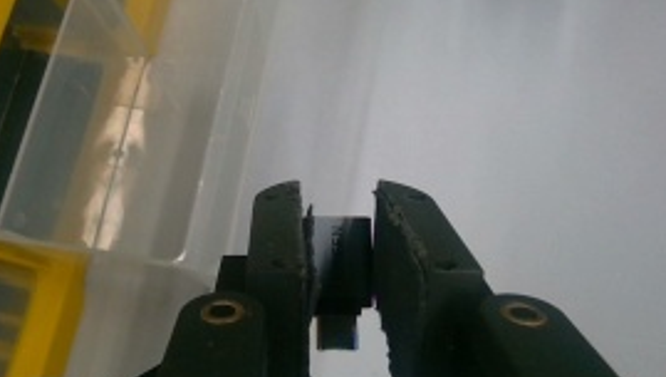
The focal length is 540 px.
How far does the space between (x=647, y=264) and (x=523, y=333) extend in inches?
9.53

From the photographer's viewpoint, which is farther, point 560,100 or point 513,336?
point 560,100

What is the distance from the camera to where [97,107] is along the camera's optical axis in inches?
9.85

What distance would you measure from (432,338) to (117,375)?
9.06 inches

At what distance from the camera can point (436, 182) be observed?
0.286m

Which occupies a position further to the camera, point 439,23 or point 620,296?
point 439,23

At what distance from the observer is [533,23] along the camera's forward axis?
0.312 m

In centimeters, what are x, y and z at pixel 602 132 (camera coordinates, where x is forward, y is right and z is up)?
(29.2, 14.1, 2.9)

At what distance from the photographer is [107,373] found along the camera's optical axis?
0.850ft

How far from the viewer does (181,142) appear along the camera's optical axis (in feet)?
0.965

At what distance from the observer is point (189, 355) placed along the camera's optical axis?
6.2 centimetres

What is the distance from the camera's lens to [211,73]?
1.002 feet

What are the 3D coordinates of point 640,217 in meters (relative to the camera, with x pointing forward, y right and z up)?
(0.279, 0.152, -0.014)

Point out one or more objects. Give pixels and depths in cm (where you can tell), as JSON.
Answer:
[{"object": "clear drawer", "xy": [139, 107]}, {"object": "small black block", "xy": [337, 261], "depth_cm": 9.5}]

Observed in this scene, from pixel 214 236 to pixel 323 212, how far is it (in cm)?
11.3

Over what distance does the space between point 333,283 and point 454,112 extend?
0.730 feet

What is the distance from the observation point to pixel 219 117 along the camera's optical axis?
182 mm
